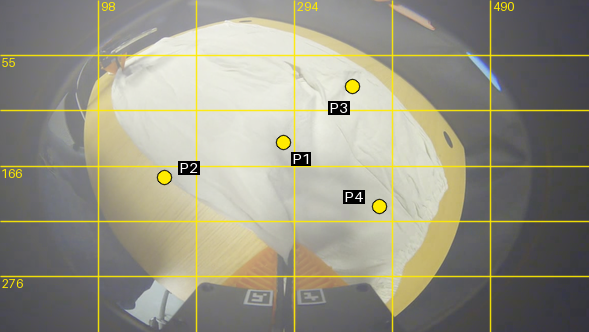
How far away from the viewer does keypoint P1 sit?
6.7 inches.

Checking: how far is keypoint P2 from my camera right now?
5.5 inches.

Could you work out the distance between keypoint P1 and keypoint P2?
5.6 inches.

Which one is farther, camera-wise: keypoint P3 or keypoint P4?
Keypoint P3.

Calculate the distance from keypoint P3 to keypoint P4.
9.5 inches.

